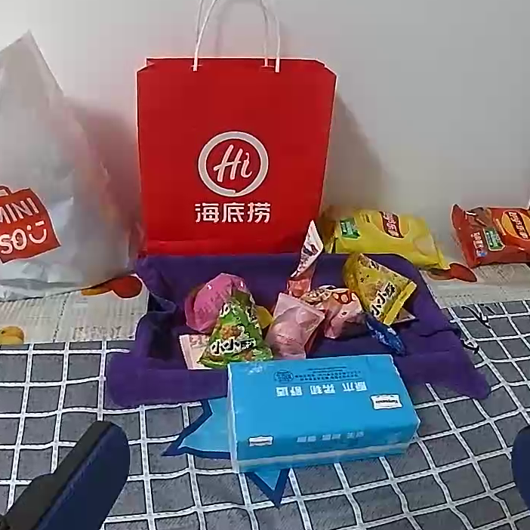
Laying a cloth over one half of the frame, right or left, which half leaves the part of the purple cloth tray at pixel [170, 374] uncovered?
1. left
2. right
2
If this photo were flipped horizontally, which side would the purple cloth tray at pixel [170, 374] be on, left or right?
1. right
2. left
1
